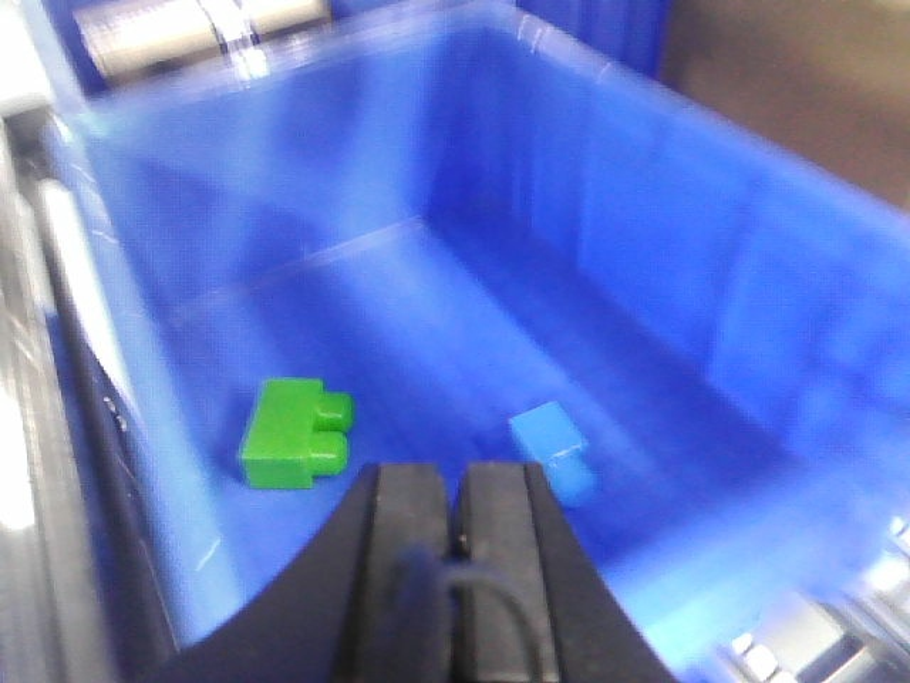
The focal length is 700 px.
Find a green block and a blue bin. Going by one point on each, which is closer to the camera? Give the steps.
Green block: at (295, 441), depth ≈ 39.8 cm
Blue bin: at (452, 219), depth ≈ 59.0 cm
Compare the depths: 39.8 < 59.0
Answer: green block
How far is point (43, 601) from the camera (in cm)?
37.3
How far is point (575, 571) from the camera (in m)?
0.08
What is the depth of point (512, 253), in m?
0.56
